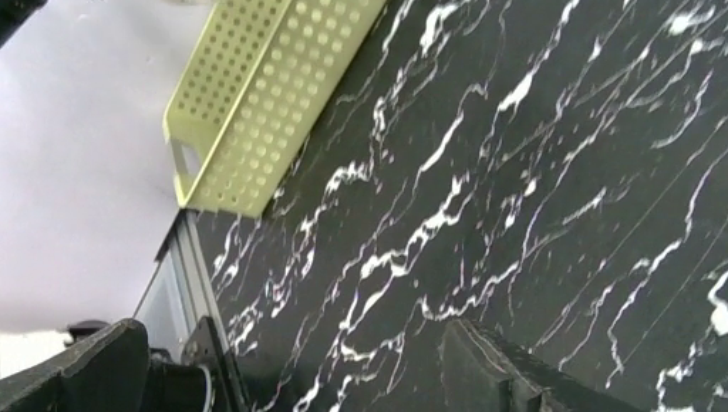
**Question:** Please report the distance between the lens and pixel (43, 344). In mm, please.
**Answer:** 497 millimeters.

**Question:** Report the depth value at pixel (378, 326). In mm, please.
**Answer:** 434 millimeters.

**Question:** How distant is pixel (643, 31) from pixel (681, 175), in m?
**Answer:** 0.088 meters.

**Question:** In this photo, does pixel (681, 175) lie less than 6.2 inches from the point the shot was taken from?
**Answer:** No.

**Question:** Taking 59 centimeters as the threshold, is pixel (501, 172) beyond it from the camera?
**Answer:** No.

